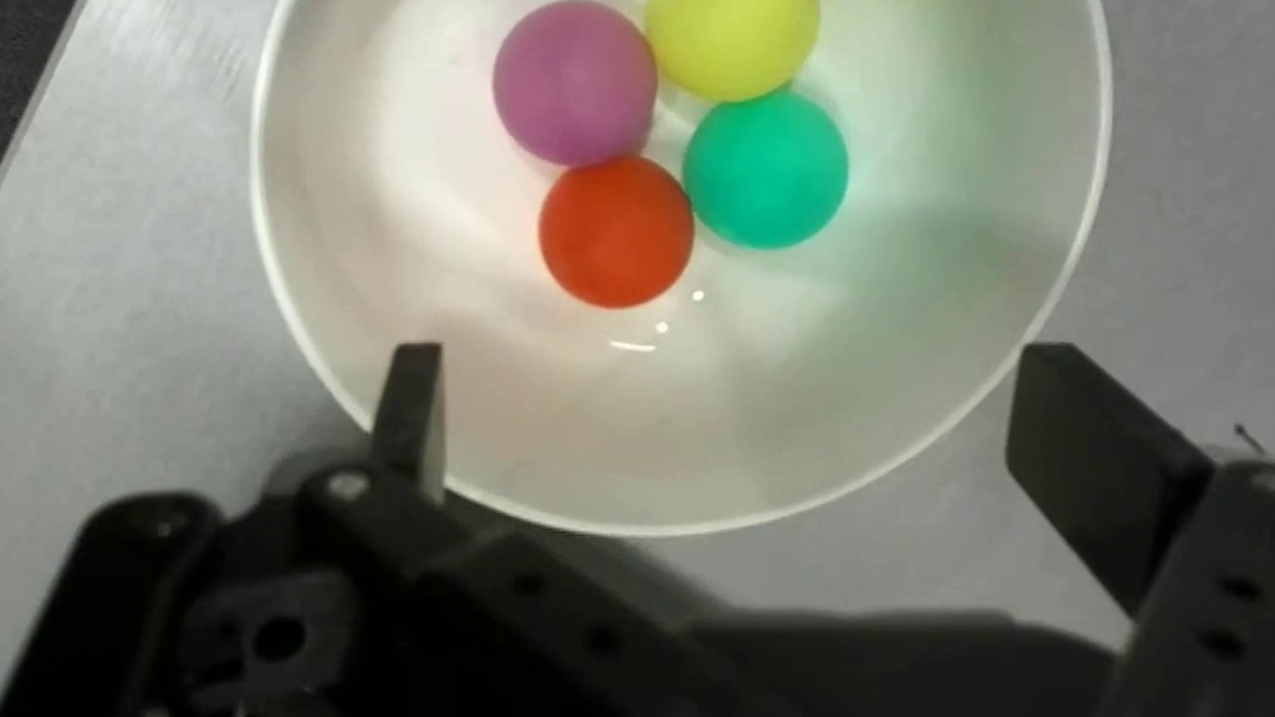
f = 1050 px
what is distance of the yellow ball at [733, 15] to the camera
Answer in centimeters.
23.8 cm
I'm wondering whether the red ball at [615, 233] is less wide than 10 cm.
Yes
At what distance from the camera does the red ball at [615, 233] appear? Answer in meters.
0.279 m
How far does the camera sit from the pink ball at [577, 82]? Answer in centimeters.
25.7 cm
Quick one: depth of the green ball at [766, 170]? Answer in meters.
0.262 m
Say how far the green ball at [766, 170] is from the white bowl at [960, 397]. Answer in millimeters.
70 mm
